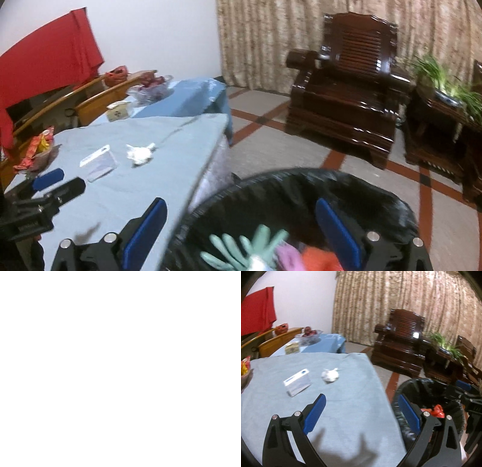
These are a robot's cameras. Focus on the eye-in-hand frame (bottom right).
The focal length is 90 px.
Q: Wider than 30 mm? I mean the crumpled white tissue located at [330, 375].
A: yes
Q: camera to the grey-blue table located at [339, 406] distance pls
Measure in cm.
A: The depth is 25.5 cm.
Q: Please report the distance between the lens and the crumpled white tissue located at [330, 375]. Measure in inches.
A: Roughly 12.6 in.
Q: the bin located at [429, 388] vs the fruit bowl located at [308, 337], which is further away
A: That would be the fruit bowl.
